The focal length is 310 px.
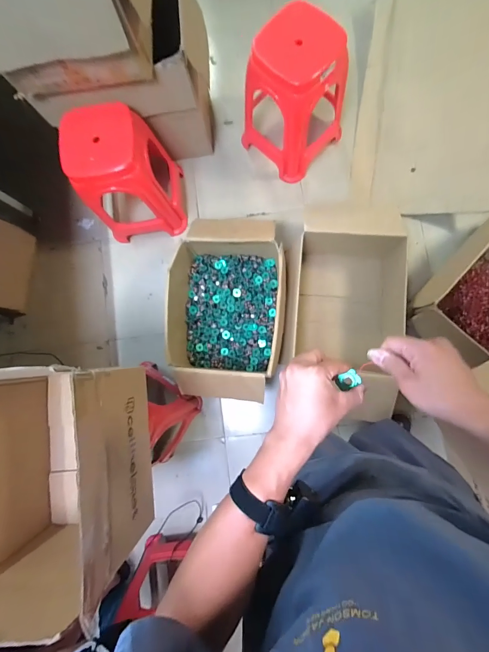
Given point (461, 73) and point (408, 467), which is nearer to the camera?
point (408, 467)

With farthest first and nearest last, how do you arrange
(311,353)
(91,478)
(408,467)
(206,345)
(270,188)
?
1. (270,188)
2. (206,345)
3. (91,478)
4. (408,467)
5. (311,353)

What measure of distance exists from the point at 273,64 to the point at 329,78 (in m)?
0.20

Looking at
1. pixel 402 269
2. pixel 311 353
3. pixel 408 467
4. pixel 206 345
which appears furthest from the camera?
pixel 206 345

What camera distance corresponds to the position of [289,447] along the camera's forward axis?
0.35m

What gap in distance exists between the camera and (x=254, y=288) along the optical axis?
1.29m

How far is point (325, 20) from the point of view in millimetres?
1010

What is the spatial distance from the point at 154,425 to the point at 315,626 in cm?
86.5

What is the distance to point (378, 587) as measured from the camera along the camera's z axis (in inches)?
9.45

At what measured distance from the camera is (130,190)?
1.21m

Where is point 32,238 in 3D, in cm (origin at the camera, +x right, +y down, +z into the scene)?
(-101.2, -41.7, 148.5)

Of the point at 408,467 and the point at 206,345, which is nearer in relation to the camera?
the point at 408,467

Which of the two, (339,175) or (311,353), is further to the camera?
(339,175)

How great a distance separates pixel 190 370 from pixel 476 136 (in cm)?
143.8

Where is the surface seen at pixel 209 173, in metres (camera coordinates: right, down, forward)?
(-0.170, -0.735, 1.503)

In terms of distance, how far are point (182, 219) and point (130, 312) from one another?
505 millimetres

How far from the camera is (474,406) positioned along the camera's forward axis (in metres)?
0.33

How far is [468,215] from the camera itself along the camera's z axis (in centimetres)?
129.9

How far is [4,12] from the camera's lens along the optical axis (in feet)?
2.59

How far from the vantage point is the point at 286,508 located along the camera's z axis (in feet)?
1.18

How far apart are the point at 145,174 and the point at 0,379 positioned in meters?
0.84

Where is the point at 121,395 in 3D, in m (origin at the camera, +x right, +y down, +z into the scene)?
(-0.325, 0.185, 0.824)

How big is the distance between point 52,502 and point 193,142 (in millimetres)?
1495
